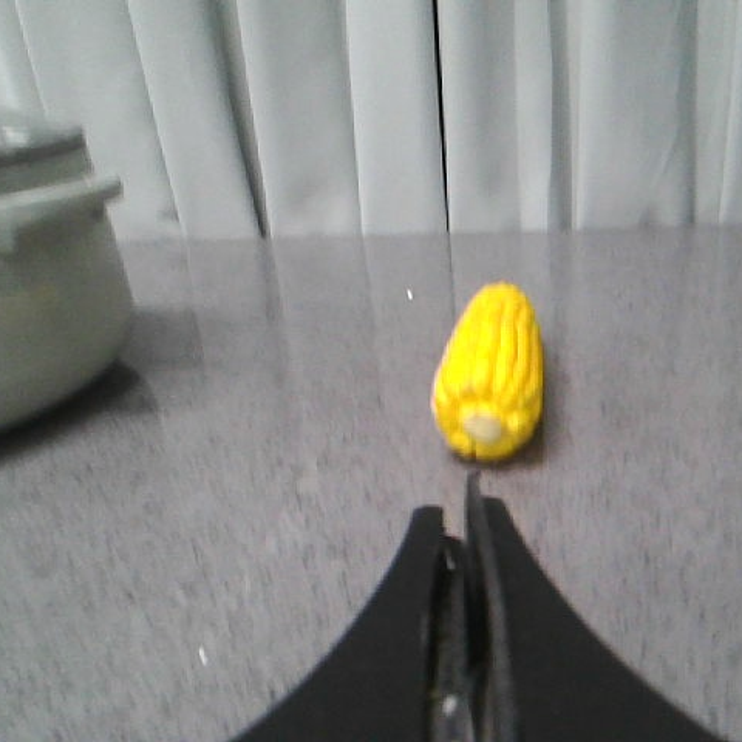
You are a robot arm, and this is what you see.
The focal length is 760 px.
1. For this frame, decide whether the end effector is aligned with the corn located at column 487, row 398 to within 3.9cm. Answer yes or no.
no
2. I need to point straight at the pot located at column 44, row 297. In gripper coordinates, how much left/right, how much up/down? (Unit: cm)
left by 20.8cm / down by 3.9cm
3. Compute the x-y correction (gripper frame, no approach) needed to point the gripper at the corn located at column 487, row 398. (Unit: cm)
right by 1.4cm / down by 6.6cm
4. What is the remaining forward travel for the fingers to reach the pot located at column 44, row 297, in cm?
27.3cm
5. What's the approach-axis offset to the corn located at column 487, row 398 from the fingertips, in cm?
21.0cm
